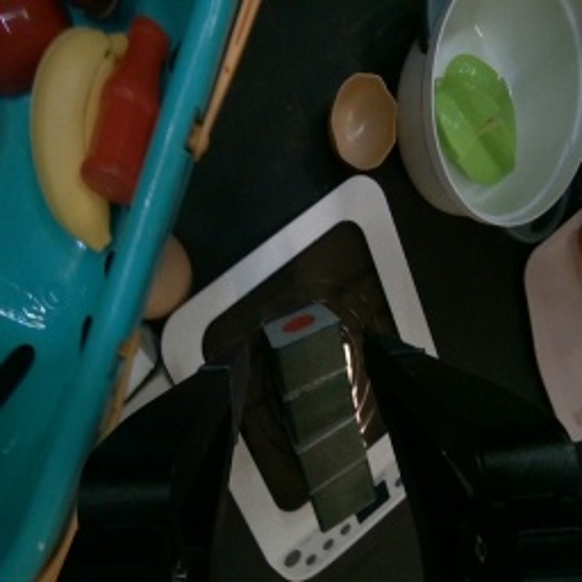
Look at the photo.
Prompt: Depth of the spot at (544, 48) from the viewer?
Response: 0.225 metres

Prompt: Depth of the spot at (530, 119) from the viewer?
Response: 0.239 metres

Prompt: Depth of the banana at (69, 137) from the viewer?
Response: 0.178 metres

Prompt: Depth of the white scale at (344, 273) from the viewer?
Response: 0.234 metres

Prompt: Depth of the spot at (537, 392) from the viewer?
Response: 0.299 metres

